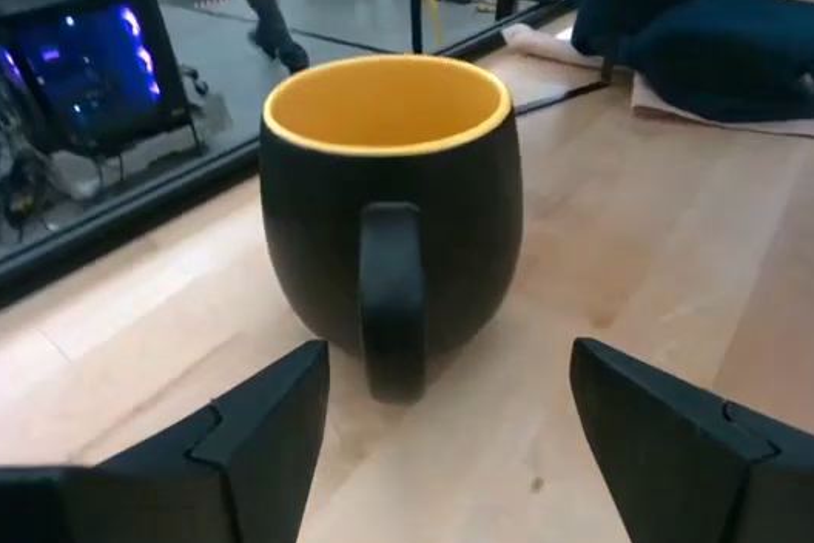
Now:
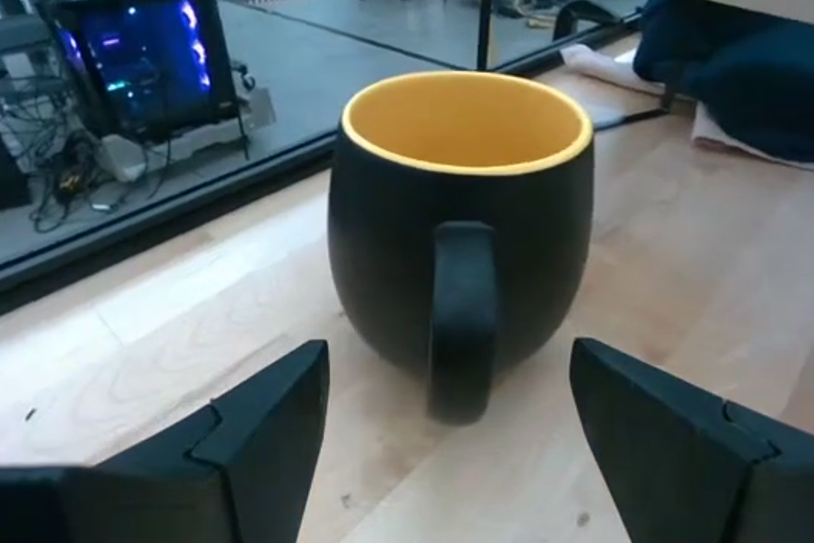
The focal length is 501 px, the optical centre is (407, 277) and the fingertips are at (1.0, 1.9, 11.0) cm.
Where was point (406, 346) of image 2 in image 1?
[351, 334]
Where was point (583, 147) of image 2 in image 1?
[502, 119]
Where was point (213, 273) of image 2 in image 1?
[162, 281]
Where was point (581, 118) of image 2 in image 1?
[501, 90]
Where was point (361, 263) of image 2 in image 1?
[295, 254]
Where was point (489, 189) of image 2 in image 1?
[411, 168]
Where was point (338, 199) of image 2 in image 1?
[267, 193]
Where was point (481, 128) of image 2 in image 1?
[409, 110]
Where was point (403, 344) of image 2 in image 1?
[348, 333]
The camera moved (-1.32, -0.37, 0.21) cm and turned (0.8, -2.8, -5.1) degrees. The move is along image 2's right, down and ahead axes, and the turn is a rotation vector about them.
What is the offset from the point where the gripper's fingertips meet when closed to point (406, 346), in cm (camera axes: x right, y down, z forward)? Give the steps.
Match in image 1: (351, 334)
Lens distortion: small
Corrected for the turn = (351, 334) rotated by (-0.8, 2.8, 5.1) degrees = (370, 337)
Disparity in x = 370 - 406 = -36 px
Pixels from centre = 370 - 407 = -37 px
Depth = (focal length · move right - pixels from centre · move ahead) / disparity = (501 · (-1.32) - (-37) · 0.21) / (-36) = (-661.32 - (-7.77)) / (-36) = -653.55 / (-36) = 18.2 cm
Right of the camera = (x - centre x) · depth / focal length = (406 - 407) · 18.2 / 501 = 0.0 cm
Down from the camera = (y - centre y) · depth / focal length = (346 - 277) · 18.2 / 501 = 2.5 cm
From the fingertips = (right, down, depth) - fingertips = (0.0, 2.5, 18.2) - (1.0, 1.9, 11.0) = (-1.0, 0.6, 7.2) cm
If I closed now, would that point be between the fingertips? no
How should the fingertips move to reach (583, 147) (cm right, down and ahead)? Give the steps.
Match in image 1: (502, 119)
Lens distortion: small
Corrected for the turn = (502, 119) rotated by (-0.8, 2.8, 5.1) degrees = (541, 135)
Disparity in x = 541 - 583 = -42 px
Pixels from centre = 541 - 407 = 134 px
Depth = (focal length · move right - pixels from centre · move ahead) / disparity = (501 · (-1.32) - 134 · 0.21) / (-42) = (-661.32 - 28.14) / (-42) = -689.46 / (-42) = 16.4 cm
Right of the camera = (x - centre x) · depth / focal length = (583 - 407) · 16.4 / 501 = 5.8 cm
Down from the camera = (y - centre y) · depth / focal length = (147 - 277) · 16.4 / 501 = -4.3 cm
From the fingertips = (right, down, depth) - fingertips = (5.8, -4.3, 16.4) - (1.0, 1.9, 11.0) = (4.8, -6.2, 5.4) cm
If I closed now, would that point be between the fingertips? no
